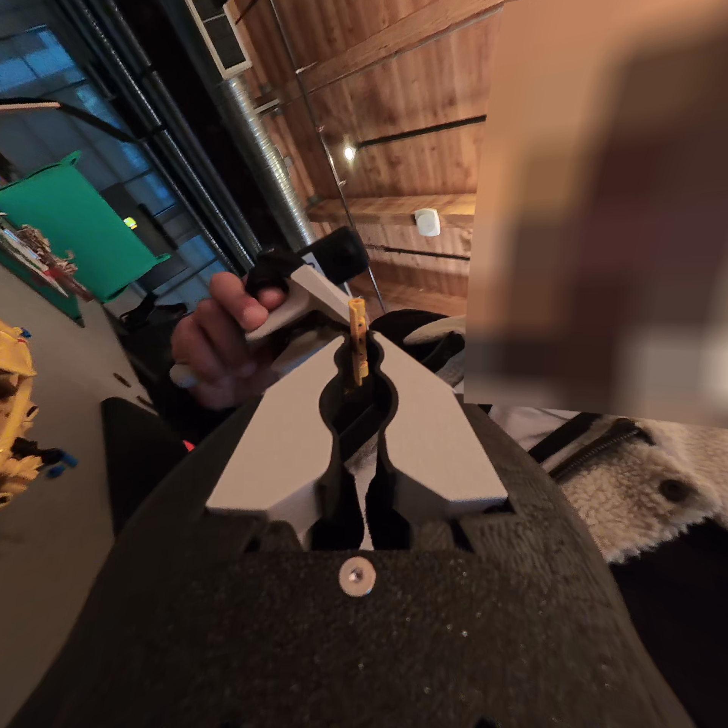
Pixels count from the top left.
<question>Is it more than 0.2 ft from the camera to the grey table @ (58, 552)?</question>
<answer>Yep.</answer>
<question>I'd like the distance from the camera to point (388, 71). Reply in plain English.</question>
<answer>Looks like 8.4 ft.</answer>
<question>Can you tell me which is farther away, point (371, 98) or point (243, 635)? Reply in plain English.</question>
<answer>Point (371, 98) is further.</answer>
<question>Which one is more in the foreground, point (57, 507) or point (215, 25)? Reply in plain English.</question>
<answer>The closer one is point (57, 507).</answer>
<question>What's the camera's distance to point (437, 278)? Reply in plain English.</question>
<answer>The depth is 12.7 ft.</answer>
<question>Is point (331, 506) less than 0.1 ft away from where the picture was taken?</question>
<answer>Nope.</answer>
